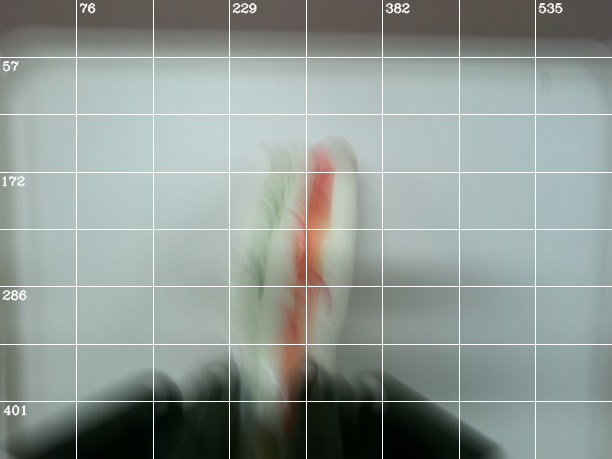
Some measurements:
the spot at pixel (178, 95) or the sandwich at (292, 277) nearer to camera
The sandwich at (292, 277).
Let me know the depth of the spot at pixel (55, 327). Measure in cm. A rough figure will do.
About 22 centimeters.
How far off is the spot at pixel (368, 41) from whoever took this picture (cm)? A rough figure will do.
About 22 centimeters.
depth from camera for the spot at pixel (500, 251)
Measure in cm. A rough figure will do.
About 23 centimeters.
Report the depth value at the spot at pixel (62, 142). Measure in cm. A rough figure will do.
About 22 centimeters.
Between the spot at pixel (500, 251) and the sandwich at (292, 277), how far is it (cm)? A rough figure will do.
About 15 centimeters.
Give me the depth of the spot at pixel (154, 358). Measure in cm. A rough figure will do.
About 23 centimeters.
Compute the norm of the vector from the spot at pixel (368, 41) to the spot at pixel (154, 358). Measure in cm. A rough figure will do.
About 23 centimeters.
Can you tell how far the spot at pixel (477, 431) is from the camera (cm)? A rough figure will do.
About 23 centimeters.
